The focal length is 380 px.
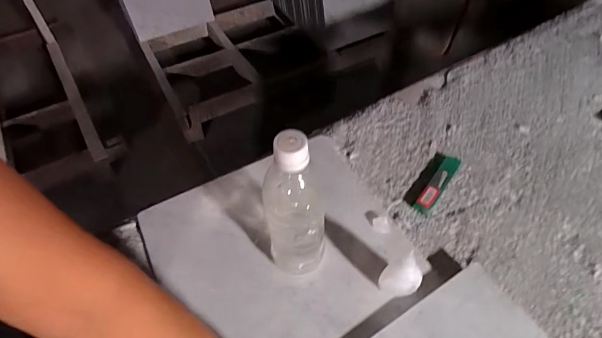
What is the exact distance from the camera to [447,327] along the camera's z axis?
40.8cm

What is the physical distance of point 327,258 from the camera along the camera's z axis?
472 mm

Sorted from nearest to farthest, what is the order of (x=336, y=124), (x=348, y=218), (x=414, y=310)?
(x=414, y=310) < (x=348, y=218) < (x=336, y=124)

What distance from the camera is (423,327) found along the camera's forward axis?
1.345 feet

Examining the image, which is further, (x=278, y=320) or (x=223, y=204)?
(x=223, y=204)

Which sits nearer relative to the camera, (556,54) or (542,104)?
(542,104)

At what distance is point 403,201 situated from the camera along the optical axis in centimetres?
54.1

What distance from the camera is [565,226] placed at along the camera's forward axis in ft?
1.686

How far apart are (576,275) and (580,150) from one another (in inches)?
8.93

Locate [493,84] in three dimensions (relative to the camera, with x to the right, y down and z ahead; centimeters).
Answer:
(35.8, -15.6, 70.2)

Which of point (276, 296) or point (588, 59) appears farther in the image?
point (588, 59)

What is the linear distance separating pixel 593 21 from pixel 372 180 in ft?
2.181

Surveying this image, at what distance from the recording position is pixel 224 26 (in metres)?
2.294

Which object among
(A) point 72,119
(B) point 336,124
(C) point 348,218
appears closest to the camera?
(C) point 348,218

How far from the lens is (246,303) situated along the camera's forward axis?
1.469 feet

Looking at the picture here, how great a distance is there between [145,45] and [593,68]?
6.400 feet

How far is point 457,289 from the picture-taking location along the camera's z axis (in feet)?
1.423

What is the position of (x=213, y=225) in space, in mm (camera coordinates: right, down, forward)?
(-122, 78, 523)

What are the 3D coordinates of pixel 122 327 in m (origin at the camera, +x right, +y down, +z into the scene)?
(-0.120, 0.106, 0.254)

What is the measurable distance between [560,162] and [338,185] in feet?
1.141

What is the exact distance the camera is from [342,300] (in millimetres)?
449

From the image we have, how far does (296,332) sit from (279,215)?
0.134 metres

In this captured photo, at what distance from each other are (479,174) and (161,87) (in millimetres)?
1690
